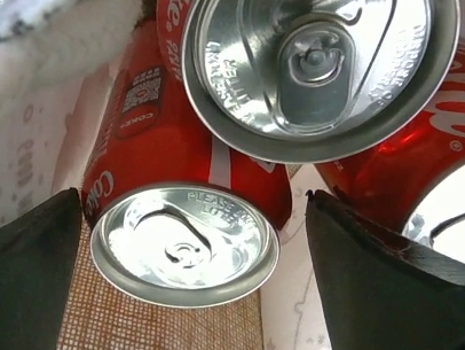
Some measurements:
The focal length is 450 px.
- quick check: the shiny metallic cap near (321, 36) left or right of the tool tip
Reply in plain English.
- Right!
- Report the depth value at the shiny metallic cap near (321, 36). Reply in plain English.
- 8.5 centimeters.
